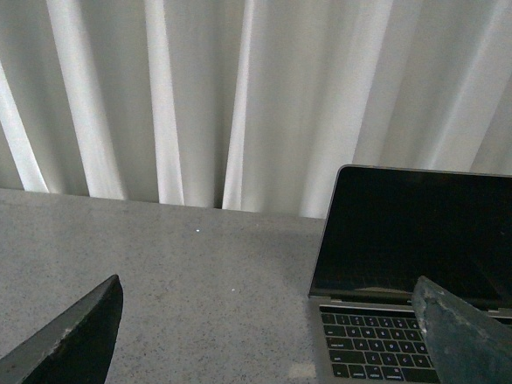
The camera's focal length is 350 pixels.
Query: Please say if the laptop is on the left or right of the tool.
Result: right
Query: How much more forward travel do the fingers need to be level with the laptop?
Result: 0.274 metres
